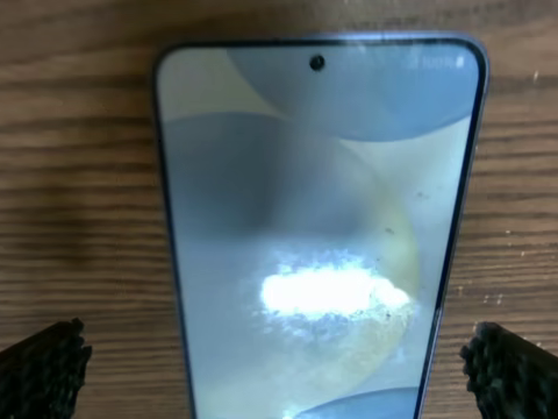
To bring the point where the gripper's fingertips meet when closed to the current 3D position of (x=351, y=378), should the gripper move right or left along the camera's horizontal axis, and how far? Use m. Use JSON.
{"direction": "right", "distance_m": 0.028}

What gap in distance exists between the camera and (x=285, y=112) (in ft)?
0.294

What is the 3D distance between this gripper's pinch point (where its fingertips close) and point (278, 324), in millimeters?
20

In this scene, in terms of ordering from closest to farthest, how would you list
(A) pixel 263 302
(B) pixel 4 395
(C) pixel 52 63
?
(B) pixel 4 395 < (C) pixel 52 63 < (A) pixel 263 302

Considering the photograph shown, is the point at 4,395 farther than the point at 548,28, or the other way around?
the point at 548,28

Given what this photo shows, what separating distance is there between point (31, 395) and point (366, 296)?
0.085m

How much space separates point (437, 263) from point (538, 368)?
0.037 metres

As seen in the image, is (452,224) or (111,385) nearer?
(452,224)

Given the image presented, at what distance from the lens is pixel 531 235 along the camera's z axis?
11.1 cm

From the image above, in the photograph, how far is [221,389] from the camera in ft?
0.415

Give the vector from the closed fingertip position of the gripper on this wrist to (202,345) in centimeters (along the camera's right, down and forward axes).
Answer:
(-2.0, 0.9, 2.4)

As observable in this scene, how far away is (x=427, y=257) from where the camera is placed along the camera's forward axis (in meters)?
0.106

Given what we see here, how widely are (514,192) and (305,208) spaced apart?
0.059 meters

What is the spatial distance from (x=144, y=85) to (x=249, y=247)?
0.050m

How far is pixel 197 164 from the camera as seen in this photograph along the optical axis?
0.311 ft

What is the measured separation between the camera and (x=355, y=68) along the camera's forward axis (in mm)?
86

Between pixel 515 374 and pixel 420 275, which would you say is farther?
pixel 420 275

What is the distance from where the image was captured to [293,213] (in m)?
0.100

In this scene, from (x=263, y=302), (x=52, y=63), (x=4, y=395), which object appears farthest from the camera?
(x=263, y=302)

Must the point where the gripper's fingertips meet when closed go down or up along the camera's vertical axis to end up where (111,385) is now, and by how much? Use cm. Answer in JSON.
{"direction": "down", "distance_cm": 2.8}

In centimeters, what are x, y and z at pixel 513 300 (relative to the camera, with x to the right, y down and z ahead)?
(7.3, 2.8, 11.9)

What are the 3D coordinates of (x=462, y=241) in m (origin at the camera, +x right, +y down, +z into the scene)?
(0.053, 0.009, 0.111)

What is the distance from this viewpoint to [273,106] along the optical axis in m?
0.089

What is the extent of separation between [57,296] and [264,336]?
6.6 cm

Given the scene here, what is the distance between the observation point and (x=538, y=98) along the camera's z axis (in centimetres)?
9.7

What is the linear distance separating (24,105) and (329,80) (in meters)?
0.077

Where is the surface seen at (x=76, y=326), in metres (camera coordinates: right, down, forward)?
(-0.049, 0.028, 0.089)
